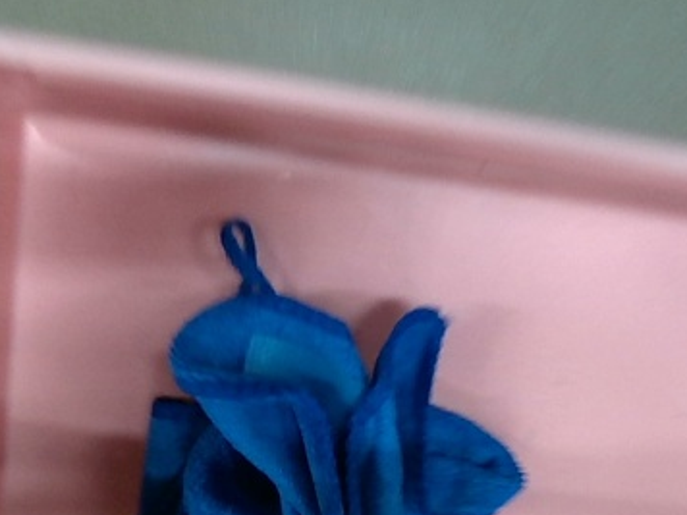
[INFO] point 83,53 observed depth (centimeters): 22.1
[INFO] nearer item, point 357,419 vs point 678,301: point 357,419
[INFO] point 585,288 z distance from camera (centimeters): 23.5
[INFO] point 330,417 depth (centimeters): 20.5
